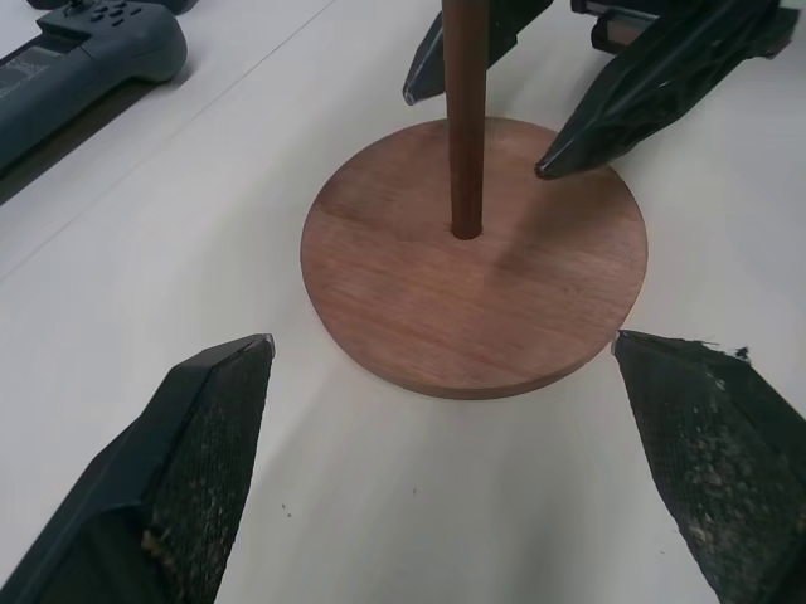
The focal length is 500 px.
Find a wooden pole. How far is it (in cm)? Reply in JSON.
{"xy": [466, 18], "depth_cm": 12.1}
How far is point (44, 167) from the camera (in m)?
0.273
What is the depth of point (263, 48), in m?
0.310
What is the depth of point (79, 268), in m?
0.231
